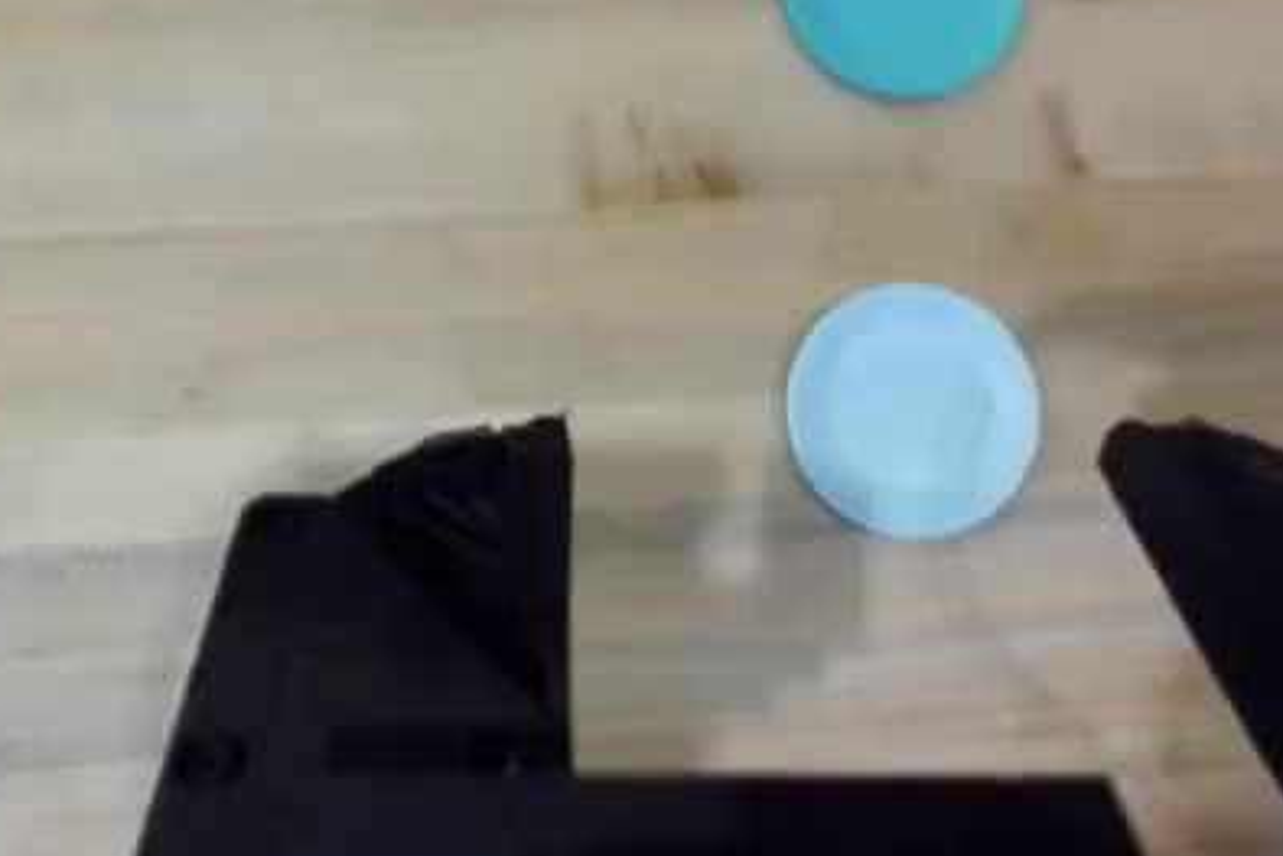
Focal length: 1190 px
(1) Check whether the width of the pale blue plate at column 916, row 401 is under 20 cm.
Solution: Yes
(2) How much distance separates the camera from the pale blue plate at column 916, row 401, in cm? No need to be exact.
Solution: It's roughly 53 cm from the lens.
